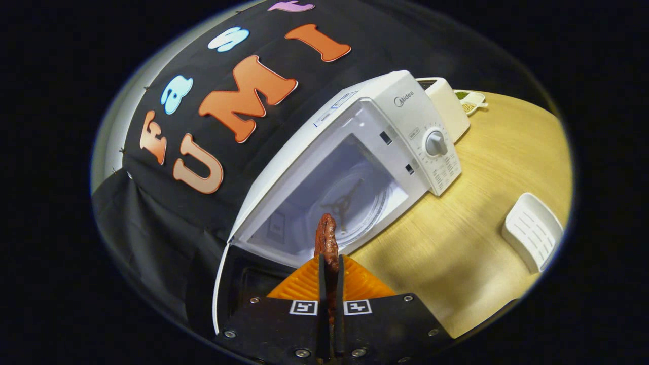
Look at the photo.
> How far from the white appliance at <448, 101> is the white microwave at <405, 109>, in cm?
About 17.5 cm apart.
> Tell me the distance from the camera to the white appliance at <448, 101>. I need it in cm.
About 21.4 cm from the camera.
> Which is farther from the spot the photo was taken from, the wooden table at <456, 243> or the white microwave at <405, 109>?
The farther one is the wooden table.
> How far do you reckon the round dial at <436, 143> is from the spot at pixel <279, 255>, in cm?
Approximately 34.2 cm.
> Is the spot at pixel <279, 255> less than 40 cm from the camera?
Yes
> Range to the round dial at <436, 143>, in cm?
19.0 cm or so.
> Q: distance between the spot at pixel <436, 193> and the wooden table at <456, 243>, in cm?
Roughly 11.3 cm in a straight line.
